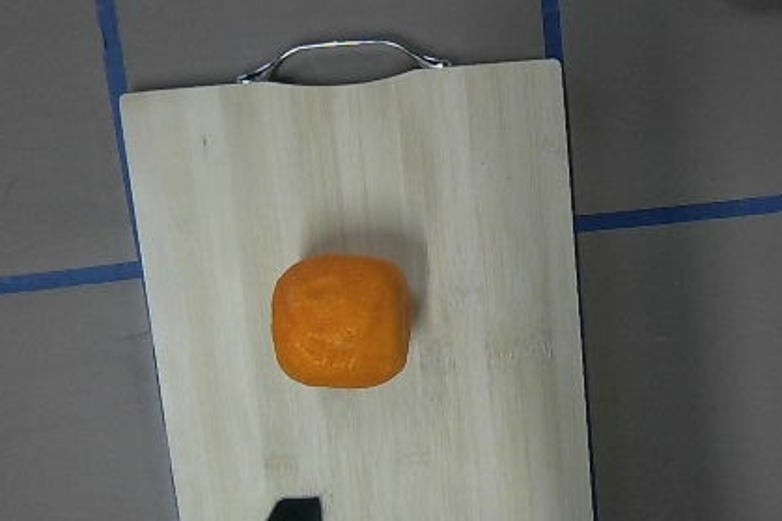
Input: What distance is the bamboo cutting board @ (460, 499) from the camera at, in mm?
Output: approx. 505 millimeters
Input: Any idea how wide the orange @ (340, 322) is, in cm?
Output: approx. 7.0 centimeters
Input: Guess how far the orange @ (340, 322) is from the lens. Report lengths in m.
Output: approx. 0.421 meters
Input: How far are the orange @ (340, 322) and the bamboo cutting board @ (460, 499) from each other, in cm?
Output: approx. 15.0 centimeters
